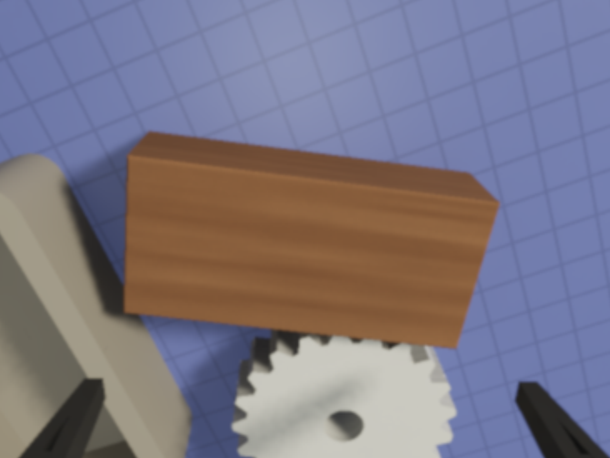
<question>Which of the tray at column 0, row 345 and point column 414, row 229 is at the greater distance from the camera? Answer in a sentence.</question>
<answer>My answer is the tray at column 0, row 345.</answer>
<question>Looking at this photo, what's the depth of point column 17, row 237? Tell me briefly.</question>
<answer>Close to 120mm.</answer>
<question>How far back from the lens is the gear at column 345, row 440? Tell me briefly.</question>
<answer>155mm from the camera.</answer>
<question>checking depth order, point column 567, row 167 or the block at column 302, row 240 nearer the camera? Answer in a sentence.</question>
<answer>Pretty sure it's the block at column 302, row 240.</answer>
